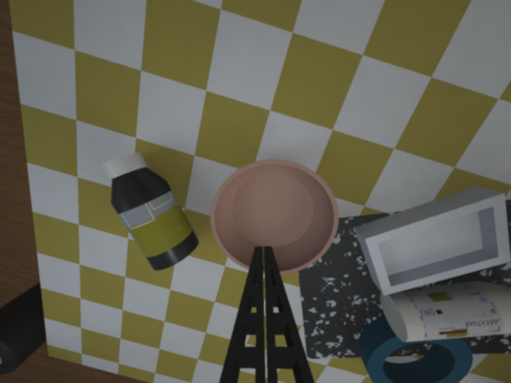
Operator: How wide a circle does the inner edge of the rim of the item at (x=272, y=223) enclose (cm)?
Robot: 10.4
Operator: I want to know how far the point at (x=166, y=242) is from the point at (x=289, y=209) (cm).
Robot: 11.7
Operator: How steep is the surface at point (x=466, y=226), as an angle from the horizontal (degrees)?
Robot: 0
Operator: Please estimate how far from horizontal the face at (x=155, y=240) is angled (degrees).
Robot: 17
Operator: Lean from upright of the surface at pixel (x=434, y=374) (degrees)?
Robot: 0
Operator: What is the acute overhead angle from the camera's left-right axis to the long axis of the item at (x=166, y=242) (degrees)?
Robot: 69
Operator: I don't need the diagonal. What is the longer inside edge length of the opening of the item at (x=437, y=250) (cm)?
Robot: 9.4
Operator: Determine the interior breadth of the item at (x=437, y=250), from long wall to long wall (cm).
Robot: 5.4
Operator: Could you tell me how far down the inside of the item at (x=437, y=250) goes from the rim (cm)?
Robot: 1.3
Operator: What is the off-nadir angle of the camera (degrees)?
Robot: 18
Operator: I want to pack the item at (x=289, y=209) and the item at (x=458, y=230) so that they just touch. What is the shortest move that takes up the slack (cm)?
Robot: 3.2
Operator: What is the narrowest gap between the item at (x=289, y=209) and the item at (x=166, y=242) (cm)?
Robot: 2.4
